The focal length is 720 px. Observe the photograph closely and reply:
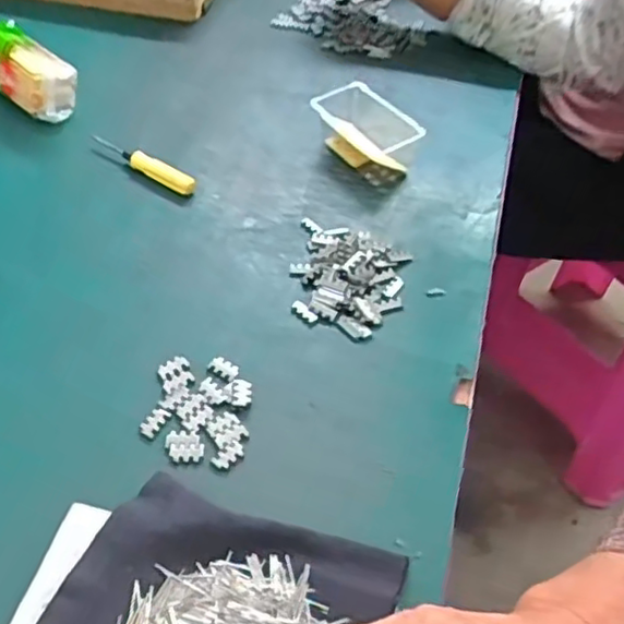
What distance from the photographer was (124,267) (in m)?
0.555

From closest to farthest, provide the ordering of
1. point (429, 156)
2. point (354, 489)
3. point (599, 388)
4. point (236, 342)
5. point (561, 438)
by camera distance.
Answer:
point (354, 489) < point (236, 342) < point (429, 156) < point (599, 388) < point (561, 438)

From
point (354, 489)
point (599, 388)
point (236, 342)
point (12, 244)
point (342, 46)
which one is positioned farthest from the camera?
point (599, 388)

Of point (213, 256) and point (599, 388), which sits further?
point (599, 388)

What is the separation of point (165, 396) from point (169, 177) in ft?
0.729

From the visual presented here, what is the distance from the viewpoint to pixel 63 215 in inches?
23.13

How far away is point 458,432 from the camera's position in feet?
1.546

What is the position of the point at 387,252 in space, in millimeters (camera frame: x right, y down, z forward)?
(59, -47, 572)

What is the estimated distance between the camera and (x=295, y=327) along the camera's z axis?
0.530 metres

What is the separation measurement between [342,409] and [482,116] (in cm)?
34.1

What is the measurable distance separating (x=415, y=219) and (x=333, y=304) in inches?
4.48

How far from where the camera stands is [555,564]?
1.099 m

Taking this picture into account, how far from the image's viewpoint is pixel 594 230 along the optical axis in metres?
0.869

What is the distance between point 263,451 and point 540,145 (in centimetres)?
52.7

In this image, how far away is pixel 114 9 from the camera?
80.5cm

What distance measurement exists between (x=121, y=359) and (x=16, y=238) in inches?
6.30

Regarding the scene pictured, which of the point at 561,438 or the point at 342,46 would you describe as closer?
the point at 342,46

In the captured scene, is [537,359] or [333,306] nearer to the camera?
[333,306]

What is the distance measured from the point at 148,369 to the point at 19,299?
124mm

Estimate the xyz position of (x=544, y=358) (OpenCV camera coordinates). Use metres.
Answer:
(0.331, 0.067, 1.054)

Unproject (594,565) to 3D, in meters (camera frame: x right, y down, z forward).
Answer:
(0.137, 0.124, 0.360)

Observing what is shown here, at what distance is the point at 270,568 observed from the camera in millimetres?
398

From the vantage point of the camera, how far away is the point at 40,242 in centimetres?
56.7
